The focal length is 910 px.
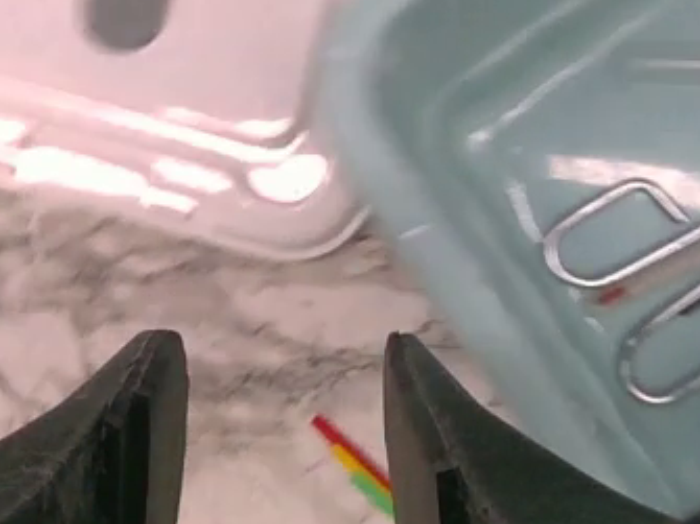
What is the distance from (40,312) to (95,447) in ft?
0.94

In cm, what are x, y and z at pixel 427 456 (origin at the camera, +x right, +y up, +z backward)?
(0.8, -2.0, -9.6)

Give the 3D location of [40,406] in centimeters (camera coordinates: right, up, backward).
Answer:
(-12.5, -5.8, -36.3)

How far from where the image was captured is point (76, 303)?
360 millimetres

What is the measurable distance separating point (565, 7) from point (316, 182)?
4.12 inches

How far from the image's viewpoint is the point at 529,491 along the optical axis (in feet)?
0.27

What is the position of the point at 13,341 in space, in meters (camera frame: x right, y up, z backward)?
(-0.137, -0.032, -0.364)

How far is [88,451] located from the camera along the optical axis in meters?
0.09

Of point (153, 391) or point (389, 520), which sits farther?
point (389, 520)

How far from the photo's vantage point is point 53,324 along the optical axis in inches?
14.22

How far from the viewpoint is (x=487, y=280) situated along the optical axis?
197 millimetres

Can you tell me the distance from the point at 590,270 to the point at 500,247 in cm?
3.3

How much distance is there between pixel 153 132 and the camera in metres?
0.34

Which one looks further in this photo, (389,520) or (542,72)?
(389,520)

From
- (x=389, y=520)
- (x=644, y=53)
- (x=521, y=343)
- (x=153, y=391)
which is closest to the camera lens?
(x=153, y=391)

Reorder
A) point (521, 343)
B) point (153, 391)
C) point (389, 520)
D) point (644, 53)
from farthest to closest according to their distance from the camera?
point (389, 520) > point (644, 53) > point (521, 343) > point (153, 391)

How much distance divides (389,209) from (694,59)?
0.18m

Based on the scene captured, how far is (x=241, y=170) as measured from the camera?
33.4 centimetres

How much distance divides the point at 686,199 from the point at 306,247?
0.14 meters

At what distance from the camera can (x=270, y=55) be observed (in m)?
0.33

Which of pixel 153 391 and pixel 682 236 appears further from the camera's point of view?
pixel 682 236

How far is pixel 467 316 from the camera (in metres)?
0.20

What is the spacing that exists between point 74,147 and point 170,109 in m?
0.04
